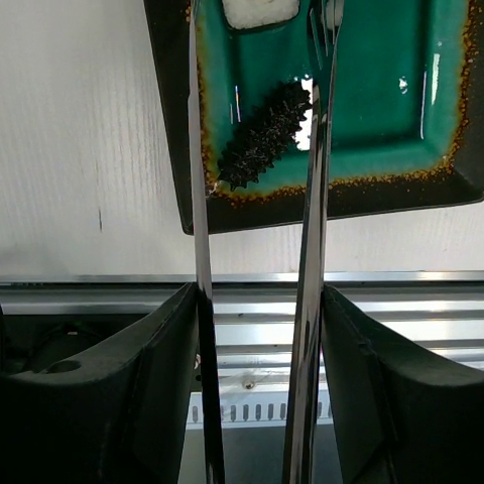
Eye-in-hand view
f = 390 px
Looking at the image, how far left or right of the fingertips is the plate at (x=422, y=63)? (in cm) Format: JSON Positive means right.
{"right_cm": 9.7}

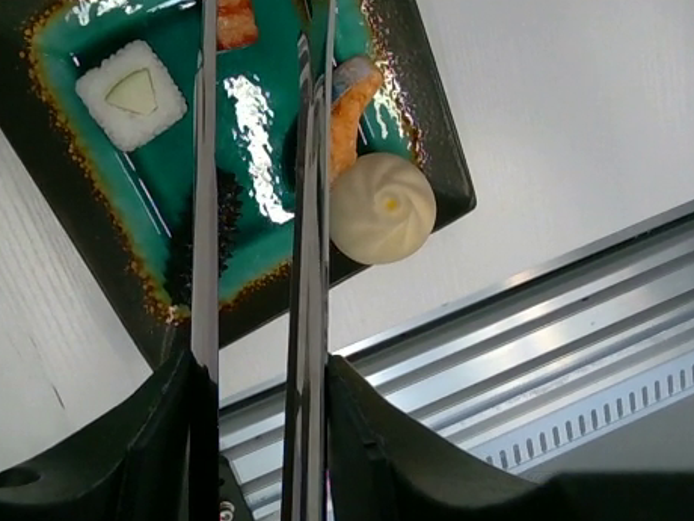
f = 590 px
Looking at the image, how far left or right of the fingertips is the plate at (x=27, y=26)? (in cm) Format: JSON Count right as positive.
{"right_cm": -10.7}

